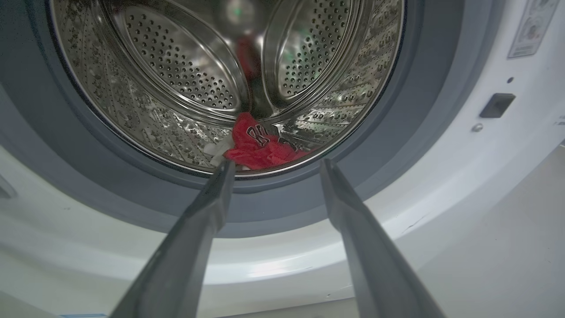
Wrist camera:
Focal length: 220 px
**Figure out whether the spot at (296, 58) or the spot at (107, 47) is nearer the camera.**
spot at (107, 47)

**The spot at (331, 88) or the spot at (461, 23): which one is farther away from the camera?**
spot at (331, 88)

**Along the viewing direction, how far away is the spot at (252, 77), in centimetres? Leave out the unit.**
53.1

**depth from camera for the spot at (248, 302)
Give it in centimetres. Leave out the unit.**
35.6

**In this picture, how far from the camera is the spot at (96, 173), in centimetres? Leave out the unit.**
18.2

